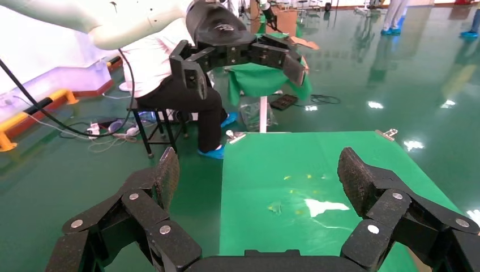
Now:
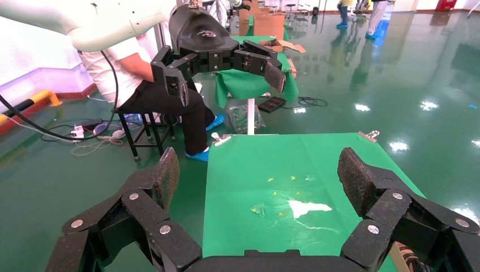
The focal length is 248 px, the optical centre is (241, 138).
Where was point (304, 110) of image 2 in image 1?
[316, 108]
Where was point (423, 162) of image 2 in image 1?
[440, 162]
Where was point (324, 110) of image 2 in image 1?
[337, 107]
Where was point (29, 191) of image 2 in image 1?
[48, 186]
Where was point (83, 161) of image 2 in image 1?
[99, 158]
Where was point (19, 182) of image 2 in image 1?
[39, 178]
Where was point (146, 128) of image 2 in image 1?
[159, 125]
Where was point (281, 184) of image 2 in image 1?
[297, 182]
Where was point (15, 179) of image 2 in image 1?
[35, 175]
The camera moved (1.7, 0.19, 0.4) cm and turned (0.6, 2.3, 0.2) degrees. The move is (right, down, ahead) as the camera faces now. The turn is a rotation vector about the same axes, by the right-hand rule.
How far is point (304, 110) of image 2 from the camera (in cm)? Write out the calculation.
Same point in image 1: (316, 108)
Lens distortion: small
With the camera's turn undone = (316, 108) rotated by (-0.6, -2.3, -0.2) degrees = (305, 111)
Shift in x = 305 - 304 = 1 px, too small to triangulate
Depth ~ 281.6 cm
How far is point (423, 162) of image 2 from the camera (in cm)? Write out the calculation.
Same point in image 1: (440, 162)
Lens distortion: small
With the camera's turn undone = (440, 162) rotated by (-0.6, -2.3, -0.2) degrees = (424, 163)
Shift in x = 424 - 423 = 1 px, too small to triangulate
Depth ~ 202.1 cm
